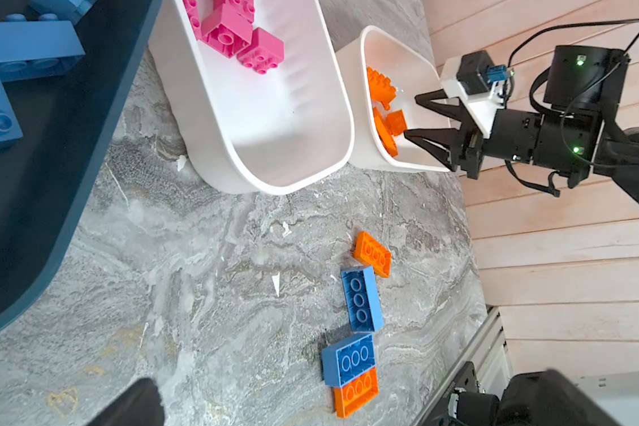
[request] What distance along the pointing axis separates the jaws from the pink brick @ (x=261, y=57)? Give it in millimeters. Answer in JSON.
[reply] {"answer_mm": 304}
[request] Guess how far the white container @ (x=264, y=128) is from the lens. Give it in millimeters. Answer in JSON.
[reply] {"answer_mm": 373}
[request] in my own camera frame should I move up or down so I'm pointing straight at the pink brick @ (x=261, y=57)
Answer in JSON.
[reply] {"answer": "up"}
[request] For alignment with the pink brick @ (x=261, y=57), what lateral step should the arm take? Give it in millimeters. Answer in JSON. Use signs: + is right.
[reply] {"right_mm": -74}
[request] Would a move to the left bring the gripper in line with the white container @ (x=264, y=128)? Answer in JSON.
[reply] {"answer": true}
